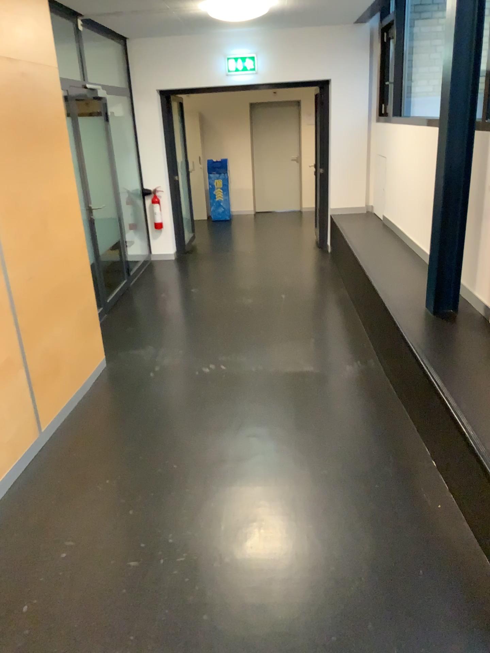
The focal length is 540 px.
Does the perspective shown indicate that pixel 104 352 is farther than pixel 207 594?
Yes

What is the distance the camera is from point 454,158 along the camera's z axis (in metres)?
3.12

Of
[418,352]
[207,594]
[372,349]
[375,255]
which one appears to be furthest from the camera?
[375,255]

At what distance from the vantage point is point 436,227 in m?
3.31

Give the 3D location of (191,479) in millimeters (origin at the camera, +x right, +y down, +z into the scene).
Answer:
(-250, 763, 2592)

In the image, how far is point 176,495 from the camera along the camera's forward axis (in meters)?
2.47

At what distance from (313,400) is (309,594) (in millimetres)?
1605

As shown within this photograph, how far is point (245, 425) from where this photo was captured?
10.2 ft

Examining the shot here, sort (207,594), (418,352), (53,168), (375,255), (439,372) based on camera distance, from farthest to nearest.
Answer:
1. (375,255)
2. (53,168)
3. (418,352)
4. (439,372)
5. (207,594)

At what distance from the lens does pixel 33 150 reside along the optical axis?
9.74 feet

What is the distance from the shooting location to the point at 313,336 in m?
4.47

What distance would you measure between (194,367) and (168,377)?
0.23m

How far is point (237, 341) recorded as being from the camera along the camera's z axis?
4.44 m

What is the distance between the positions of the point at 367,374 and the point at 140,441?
64.2 inches

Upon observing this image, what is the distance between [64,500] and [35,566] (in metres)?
0.43

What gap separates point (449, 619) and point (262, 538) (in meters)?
0.72

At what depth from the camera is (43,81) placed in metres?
3.15

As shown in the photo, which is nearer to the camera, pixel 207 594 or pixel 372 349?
pixel 207 594

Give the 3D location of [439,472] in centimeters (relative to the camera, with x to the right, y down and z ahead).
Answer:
(84, 66, 236)

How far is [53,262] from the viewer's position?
3184 millimetres

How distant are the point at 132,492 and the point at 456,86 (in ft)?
8.91

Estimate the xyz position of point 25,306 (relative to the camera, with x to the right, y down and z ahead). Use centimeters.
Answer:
(-113, -7, 281)

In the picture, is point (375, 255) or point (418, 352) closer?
point (418, 352)
